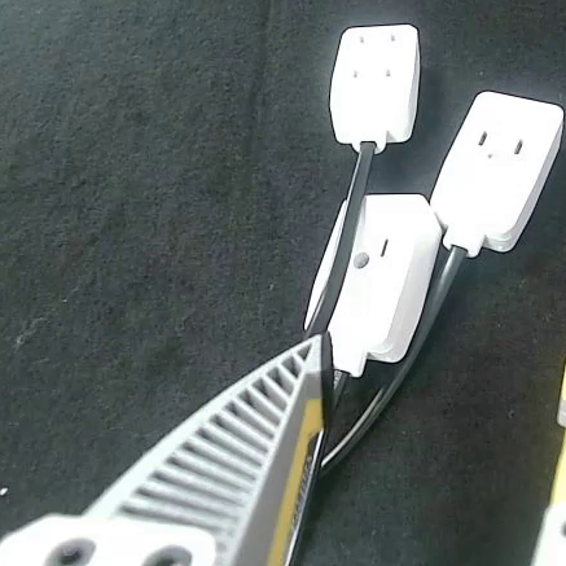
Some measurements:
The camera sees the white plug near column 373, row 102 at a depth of 7.8 inches.
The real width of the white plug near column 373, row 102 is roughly 1.2 inches.
